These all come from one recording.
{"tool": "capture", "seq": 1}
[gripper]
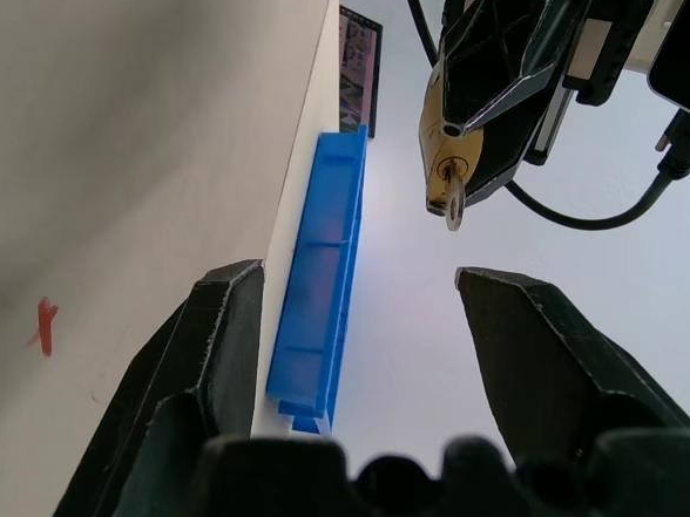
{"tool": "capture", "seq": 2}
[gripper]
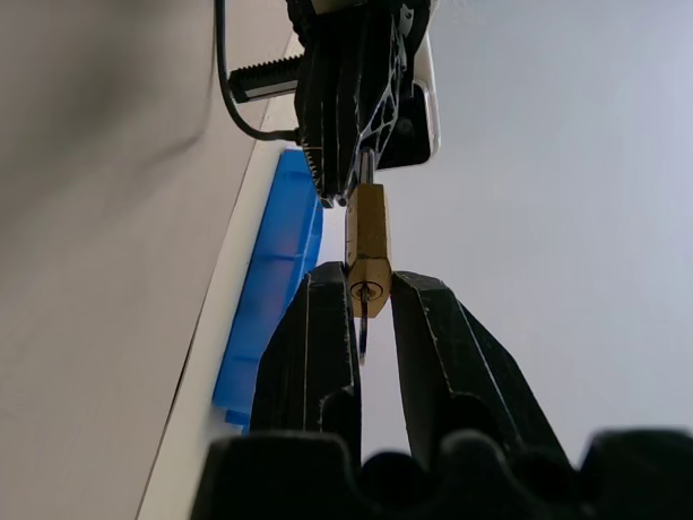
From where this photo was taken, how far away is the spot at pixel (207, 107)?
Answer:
approx. 268 mm
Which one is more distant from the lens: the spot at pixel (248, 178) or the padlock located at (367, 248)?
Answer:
the spot at pixel (248, 178)
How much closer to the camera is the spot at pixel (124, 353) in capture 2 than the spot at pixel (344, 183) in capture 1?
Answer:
309 mm
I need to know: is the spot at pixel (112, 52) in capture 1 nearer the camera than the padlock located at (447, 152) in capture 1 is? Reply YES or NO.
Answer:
NO
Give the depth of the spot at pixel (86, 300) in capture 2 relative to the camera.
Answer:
approx. 173 mm
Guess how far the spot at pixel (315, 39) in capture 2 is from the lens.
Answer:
approx. 143 mm
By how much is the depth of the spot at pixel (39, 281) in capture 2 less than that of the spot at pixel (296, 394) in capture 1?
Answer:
272 mm
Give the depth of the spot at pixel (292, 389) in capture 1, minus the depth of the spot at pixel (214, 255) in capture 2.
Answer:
77 mm
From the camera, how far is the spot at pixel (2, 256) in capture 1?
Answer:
approx. 103 mm
